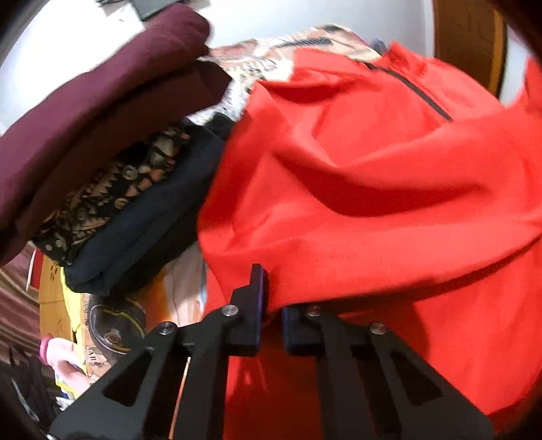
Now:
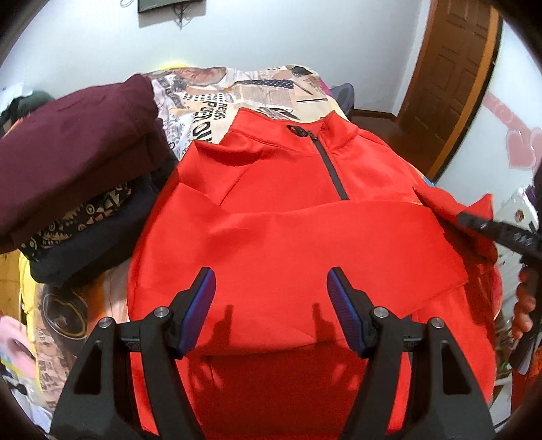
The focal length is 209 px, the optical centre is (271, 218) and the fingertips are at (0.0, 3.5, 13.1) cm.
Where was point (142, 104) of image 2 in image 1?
[189, 20]
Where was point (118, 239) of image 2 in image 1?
[179, 211]
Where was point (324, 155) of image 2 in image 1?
[406, 82]
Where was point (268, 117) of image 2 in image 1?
[332, 53]
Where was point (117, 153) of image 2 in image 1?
[160, 74]
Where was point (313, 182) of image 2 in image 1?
[411, 106]
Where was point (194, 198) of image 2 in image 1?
[280, 134]
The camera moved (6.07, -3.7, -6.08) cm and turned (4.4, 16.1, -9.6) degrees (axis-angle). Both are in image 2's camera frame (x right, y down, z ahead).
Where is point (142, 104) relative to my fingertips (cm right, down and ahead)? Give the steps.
Same point in image 1: (189, 20)
Lens distortion: too large to triangulate
Depth by eye ≈ 14.2 cm
Right of the camera ≈ -11.8 cm
Down from the camera ≈ -10.4 cm
Offset = (right, down, depth) - fingertips = (-11.8, -10.4, 14.2) - (0.0, 3.5, 13.1) = (-11.8, -13.9, 1.1) cm
If I closed now, would that point be between the fingertips? no
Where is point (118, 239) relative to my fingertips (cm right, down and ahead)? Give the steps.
Same point in image 1: (179, 211)
Lens distortion: too large to triangulate
Depth by eye ≈ 21.0 cm
Right of the camera ≈ -19.3 cm
Down from the camera ≈ 2.6 cm
Offset = (right, down, depth) - fingertips = (-19.3, 2.6, 21.0) - (0.0, 3.5, 13.1) = (-19.3, -0.9, 7.9) cm
If I closed now, would that point be between the fingertips? no
